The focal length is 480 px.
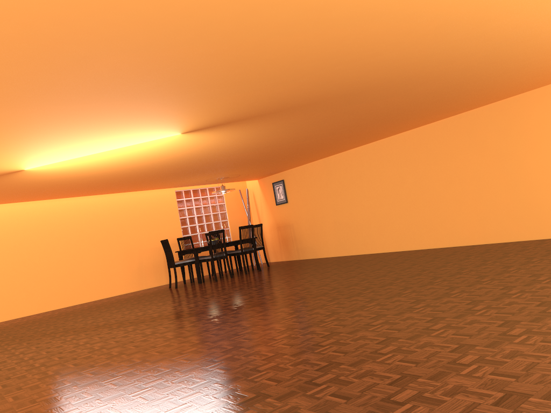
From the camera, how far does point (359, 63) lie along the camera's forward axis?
339 centimetres

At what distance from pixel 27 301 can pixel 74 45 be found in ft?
20.4

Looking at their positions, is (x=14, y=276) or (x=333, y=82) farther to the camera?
(x=14, y=276)

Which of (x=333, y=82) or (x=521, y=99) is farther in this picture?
(x=521, y=99)

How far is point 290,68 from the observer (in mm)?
3235

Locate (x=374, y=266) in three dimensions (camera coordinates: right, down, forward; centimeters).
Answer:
(121, 73, 581)

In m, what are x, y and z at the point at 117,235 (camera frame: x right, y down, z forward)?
(-2.78, 0.51, 8.36)

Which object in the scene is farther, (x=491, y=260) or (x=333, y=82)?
(x=491, y=260)

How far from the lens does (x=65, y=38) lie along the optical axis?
2239 millimetres

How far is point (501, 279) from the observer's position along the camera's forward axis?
11.6 ft

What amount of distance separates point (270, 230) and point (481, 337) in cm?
755

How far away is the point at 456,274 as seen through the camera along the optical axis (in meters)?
4.13

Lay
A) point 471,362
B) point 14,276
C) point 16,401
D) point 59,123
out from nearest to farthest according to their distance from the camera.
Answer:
point 471,362 → point 16,401 → point 59,123 → point 14,276

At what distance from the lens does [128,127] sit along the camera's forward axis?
4013mm

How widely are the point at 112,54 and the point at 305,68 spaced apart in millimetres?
1324

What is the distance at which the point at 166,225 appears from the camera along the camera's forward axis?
29.4ft

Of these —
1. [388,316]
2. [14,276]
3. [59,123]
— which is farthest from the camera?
[14,276]

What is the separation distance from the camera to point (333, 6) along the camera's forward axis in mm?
2406

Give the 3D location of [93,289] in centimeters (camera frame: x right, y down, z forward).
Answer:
(-304, 139, 800)

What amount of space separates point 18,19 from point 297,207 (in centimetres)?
715

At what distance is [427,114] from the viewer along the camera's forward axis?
5.85m

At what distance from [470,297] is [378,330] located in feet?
2.74

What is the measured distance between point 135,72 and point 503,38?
8.35ft
